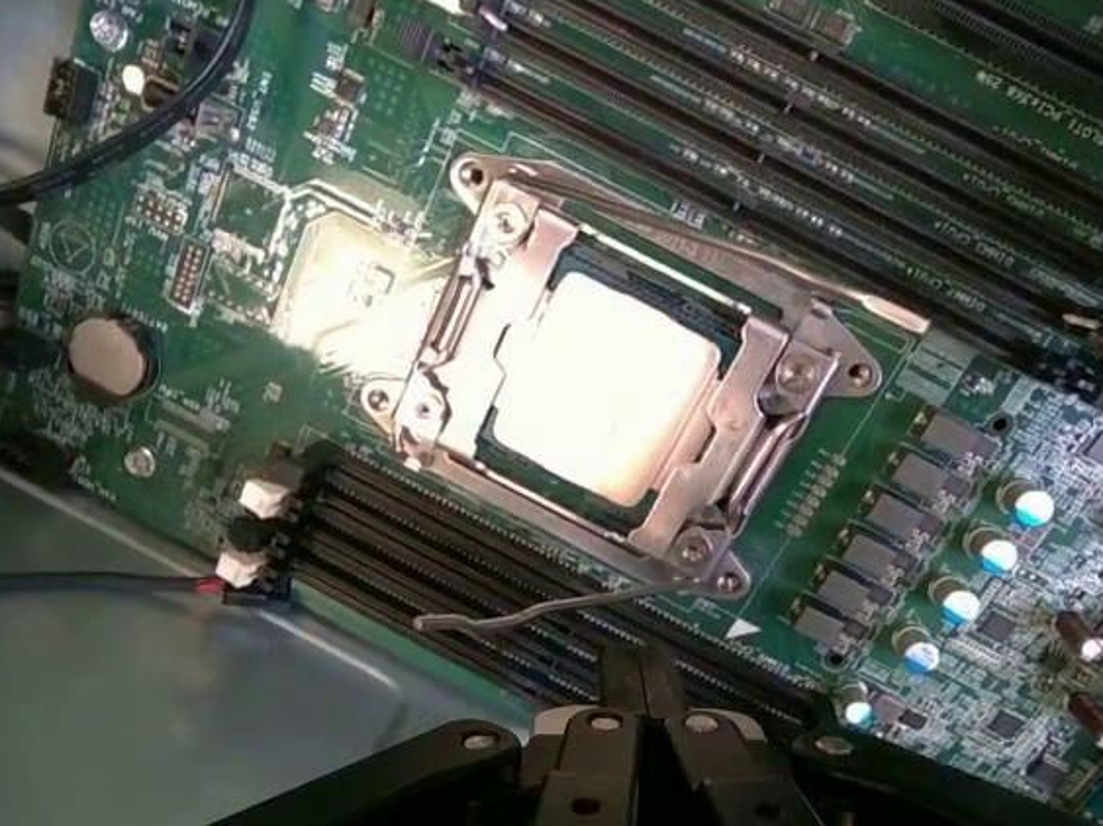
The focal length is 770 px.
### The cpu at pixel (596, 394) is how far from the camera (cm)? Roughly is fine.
17 centimetres.

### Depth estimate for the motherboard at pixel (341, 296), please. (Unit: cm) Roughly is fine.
18 centimetres.

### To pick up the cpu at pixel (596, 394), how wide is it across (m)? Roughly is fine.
0.04 metres.

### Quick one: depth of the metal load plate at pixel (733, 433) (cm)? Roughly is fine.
17 centimetres.

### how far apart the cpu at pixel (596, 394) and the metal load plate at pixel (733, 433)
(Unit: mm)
31 millimetres.

